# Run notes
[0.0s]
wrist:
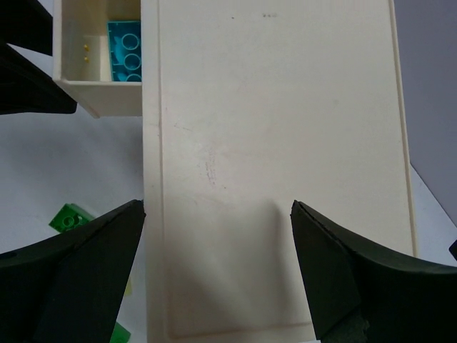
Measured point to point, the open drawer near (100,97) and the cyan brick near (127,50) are 0.05 m apart.
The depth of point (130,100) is 0.19 m.
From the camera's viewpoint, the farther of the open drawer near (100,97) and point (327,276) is the open drawer near (100,97).
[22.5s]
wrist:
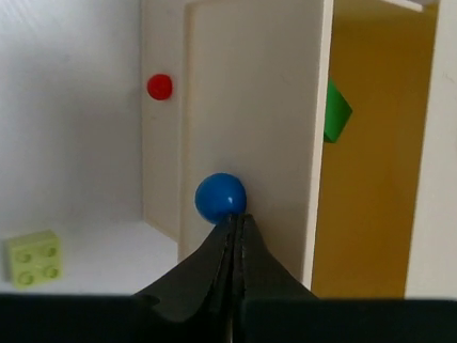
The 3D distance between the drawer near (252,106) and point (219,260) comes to 0.07 m.
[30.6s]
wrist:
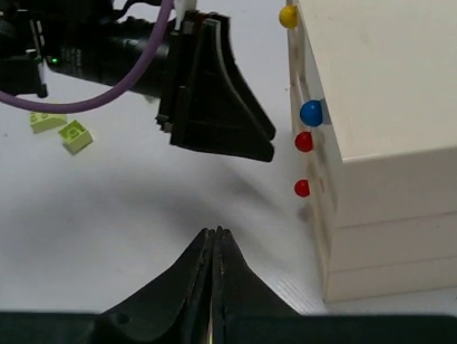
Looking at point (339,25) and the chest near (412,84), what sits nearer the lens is the chest near (412,84).
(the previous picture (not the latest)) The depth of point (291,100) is 0.14 m.
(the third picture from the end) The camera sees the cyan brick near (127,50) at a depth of 0.20 m.
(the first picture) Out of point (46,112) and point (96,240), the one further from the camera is point (46,112).
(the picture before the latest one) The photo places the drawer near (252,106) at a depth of 0.15 m.
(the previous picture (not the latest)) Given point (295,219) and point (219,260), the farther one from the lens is point (295,219).
